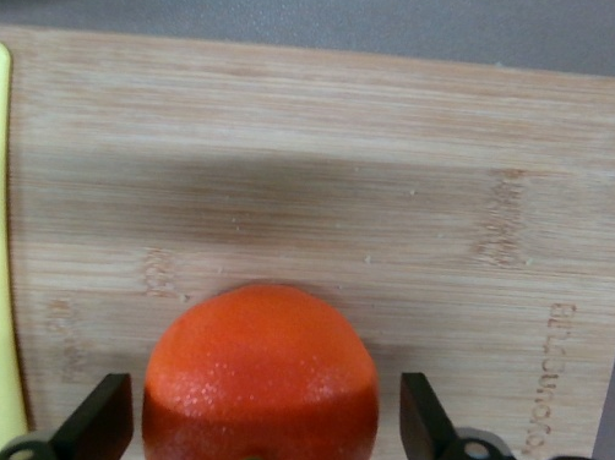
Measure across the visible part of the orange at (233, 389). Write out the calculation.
Physical span ~ 6.8 cm
Edge pixels: (145, 389), (377, 389)
Span in pixels = 377 - 145 = 232 px
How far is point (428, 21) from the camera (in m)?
0.169
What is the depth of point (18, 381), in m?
0.176
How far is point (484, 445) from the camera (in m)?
0.105
